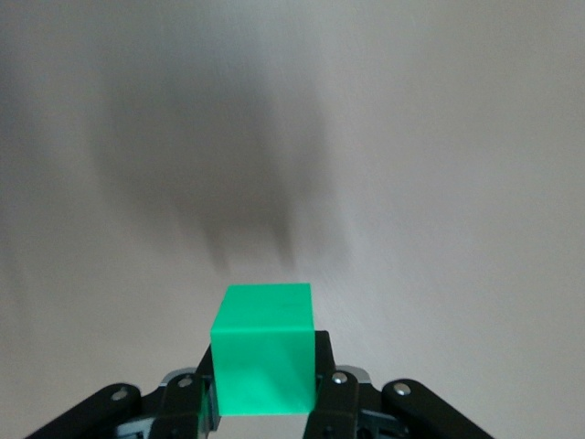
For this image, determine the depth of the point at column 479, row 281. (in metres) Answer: The camera is 0.235 metres from the point at column 479, row 281.
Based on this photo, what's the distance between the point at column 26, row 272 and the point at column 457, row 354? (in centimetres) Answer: Approximately 28.9 centimetres.
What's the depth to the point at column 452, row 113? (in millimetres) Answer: I'd say 222 millimetres.
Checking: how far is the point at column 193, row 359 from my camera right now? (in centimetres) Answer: Approximately 23.4 centimetres.
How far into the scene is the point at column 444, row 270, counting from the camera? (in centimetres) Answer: Depth: 23.3 centimetres.
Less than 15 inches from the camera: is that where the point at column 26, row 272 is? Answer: Yep
